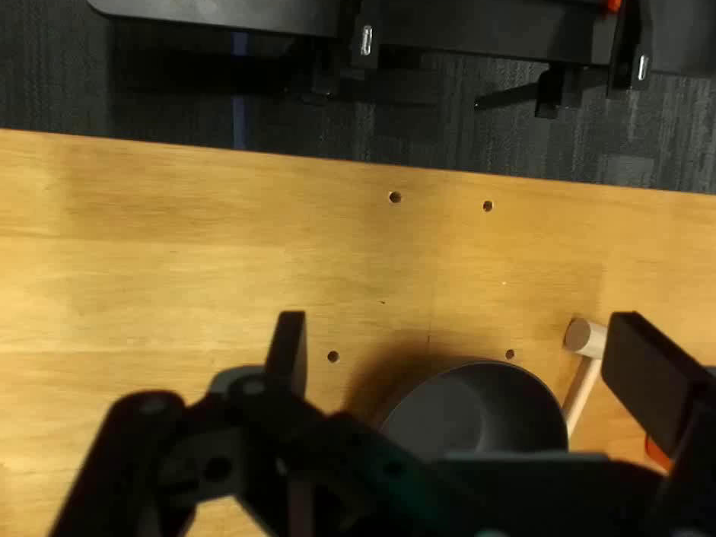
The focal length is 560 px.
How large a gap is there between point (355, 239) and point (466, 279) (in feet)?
0.342

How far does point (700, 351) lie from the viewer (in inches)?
22.19

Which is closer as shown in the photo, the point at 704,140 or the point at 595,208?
the point at 595,208

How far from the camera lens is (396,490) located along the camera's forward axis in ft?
0.260

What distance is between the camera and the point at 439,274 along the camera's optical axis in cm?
46.5

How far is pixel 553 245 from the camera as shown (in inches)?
19.46

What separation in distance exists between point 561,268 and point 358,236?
19.2cm

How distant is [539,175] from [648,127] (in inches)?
14.02

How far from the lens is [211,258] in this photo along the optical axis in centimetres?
40.6

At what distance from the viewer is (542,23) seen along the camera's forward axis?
48.7 centimetres

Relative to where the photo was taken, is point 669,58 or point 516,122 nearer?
point 669,58

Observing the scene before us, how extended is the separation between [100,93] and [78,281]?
81.2 centimetres

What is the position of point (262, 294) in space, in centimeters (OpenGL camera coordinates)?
(-7.2, -2.0, -42.2)

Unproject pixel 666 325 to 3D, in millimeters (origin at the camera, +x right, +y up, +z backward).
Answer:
(301, -56, -546)

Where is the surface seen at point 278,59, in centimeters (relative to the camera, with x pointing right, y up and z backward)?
(-16.4, 42.8, -114.5)

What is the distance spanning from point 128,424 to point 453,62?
1.297 meters

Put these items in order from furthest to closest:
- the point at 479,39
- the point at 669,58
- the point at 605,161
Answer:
the point at 605,161 → the point at 669,58 → the point at 479,39

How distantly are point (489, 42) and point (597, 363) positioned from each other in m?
0.301

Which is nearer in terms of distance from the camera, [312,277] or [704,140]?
[312,277]

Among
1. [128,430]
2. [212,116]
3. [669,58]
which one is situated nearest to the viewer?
[128,430]

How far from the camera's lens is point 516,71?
1326 mm

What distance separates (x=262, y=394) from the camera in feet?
0.367

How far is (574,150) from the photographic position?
141.7 cm
